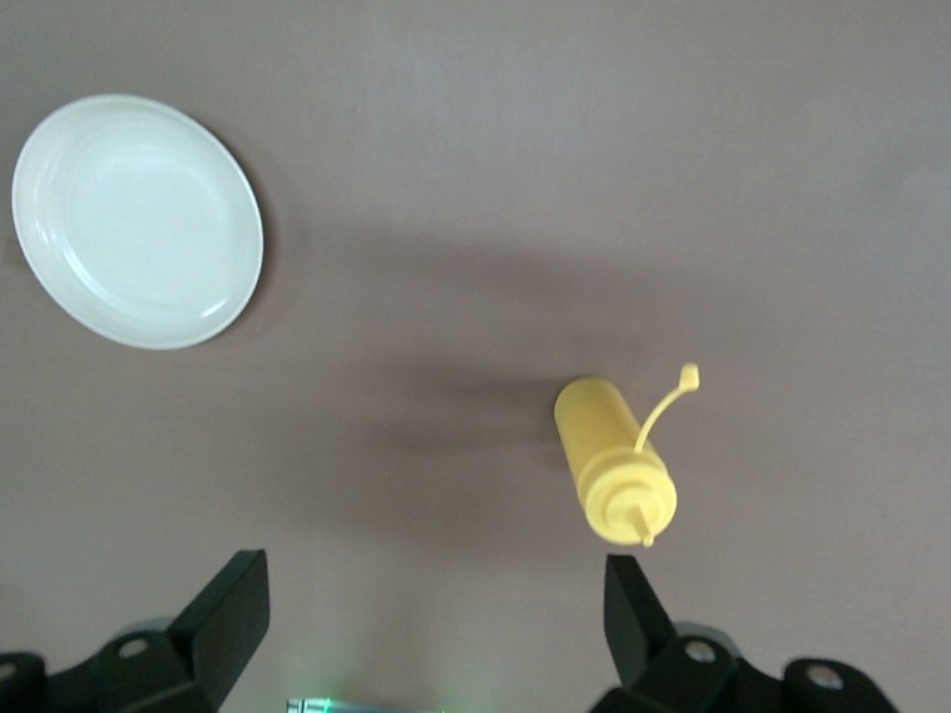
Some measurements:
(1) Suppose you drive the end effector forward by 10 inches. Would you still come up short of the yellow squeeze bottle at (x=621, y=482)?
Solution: no
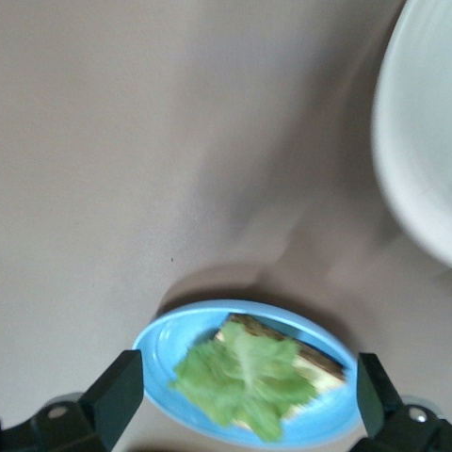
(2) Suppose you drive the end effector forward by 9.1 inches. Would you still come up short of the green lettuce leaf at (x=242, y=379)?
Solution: no
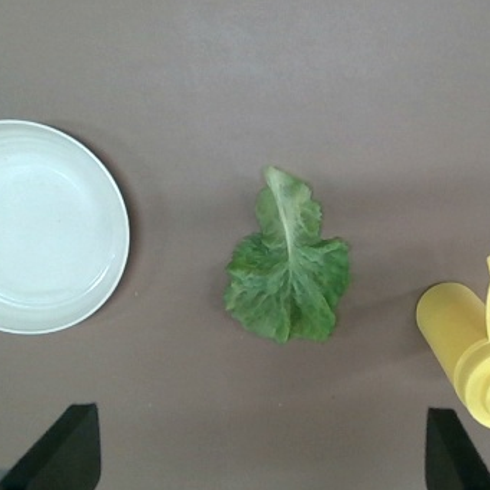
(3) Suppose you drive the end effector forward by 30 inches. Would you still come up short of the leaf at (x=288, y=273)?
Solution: no
